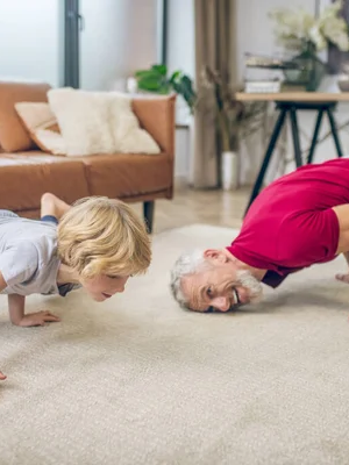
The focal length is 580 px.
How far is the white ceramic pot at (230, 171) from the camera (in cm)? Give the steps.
Edges: (230, 151), (230, 190)
Real size ≈ 34.6 cm
Size in pixels = 190 − 151 = 39 px
Distance from the camera = focal length × real size / size in pixels = 580 × 34.6 / 39 = 514.6 cm
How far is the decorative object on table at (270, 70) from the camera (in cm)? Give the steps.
Edges: (245, 67), (297, 67)
Real size ≈ 37.4 cm
Size in pixels = 297 − 245 = 52 px
Distance from the camera = focal length × real size / size in pixels = 580 × 37.4 / 52 = 417.2 cm
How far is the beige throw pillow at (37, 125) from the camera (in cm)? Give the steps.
Edges: (29, 102), (58, 155)
Real size ≈ 33.1 cm
Size in pixels = √((58 − 29)² + (155 − 102)²) = 60 px
Distance from the camera = focal length × real size / size in pixels = 580 × 33.1 / 60 = 320.0 cm
